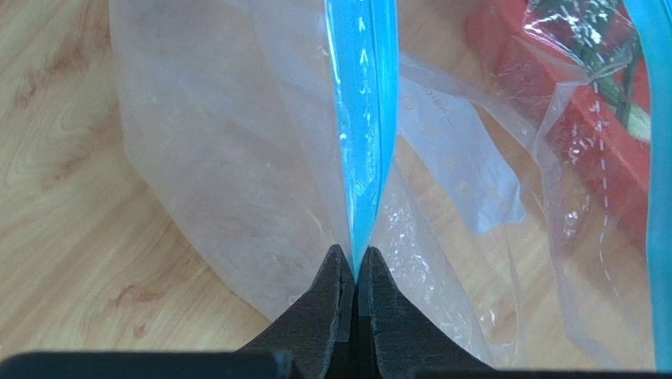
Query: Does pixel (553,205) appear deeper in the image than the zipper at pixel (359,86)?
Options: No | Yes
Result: Yes
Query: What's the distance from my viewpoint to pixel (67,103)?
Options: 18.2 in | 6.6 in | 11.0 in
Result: 11.0 in
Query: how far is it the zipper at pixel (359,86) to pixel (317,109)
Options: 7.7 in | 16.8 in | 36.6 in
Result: 7.7 in
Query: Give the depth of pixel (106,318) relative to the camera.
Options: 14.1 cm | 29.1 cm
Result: 29.1 cm
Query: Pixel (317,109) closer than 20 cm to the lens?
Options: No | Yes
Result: No
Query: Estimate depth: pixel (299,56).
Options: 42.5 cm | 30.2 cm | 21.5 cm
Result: 30.2 cm
